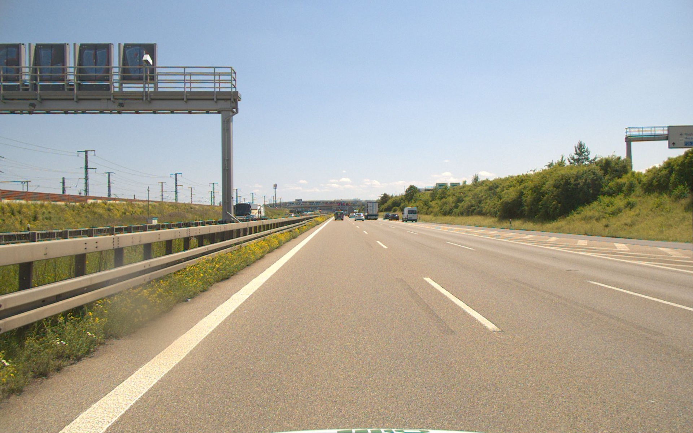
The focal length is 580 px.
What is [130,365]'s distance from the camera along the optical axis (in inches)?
225

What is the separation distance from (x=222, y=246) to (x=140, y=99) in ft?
40.3

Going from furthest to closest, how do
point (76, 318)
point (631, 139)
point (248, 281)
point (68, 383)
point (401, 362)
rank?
1. point (631, 139)
2. point (248, 281)
3. point (76, 318)
4. point (401, 362)
5. point (68, 383)

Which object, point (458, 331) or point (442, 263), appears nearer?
point (458, 331)

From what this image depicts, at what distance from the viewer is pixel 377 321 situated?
8054mm

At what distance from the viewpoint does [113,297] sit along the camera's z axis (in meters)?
7.53

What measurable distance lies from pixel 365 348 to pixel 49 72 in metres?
24.3

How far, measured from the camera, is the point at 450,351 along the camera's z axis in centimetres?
638

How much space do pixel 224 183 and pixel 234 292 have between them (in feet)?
46.8

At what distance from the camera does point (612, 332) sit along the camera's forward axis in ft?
24.5

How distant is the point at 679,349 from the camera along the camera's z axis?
6.53m

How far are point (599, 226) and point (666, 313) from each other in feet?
129

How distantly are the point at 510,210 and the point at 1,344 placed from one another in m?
73.2

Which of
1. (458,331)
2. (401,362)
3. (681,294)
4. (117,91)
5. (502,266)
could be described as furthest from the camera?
(117,91)

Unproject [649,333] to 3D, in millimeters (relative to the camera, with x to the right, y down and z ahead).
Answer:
(3767, 1465, 7393)

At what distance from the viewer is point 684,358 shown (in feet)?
20.0

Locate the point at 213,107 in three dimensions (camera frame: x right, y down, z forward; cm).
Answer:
(-584, -422, 2447)

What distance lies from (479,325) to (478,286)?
4.26 metres

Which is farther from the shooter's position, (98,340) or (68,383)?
(98,340)

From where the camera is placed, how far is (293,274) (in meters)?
13.9

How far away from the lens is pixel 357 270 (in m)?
15.1

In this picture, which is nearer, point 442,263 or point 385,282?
point 385,282

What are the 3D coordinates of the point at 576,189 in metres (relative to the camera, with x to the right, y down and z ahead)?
(23.52, -2.30, 60.93)
